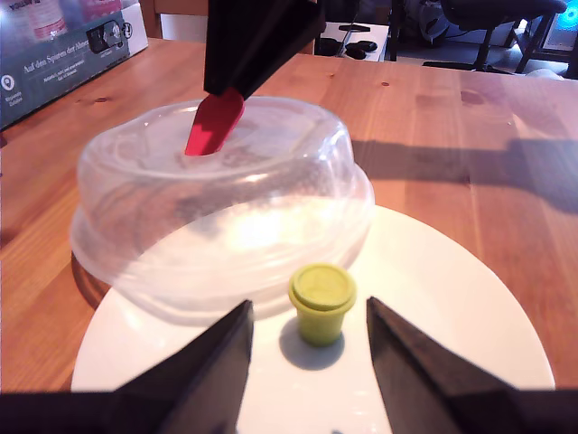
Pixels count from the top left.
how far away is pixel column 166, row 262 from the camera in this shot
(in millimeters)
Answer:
222 mm
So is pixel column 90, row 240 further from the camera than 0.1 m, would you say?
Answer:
yes
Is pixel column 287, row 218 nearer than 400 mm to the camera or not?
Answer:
yes
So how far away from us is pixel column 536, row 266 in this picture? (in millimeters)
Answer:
251 mm
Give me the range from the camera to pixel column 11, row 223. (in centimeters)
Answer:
27.4 cm
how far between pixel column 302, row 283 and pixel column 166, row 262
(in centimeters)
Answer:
8.3 cm
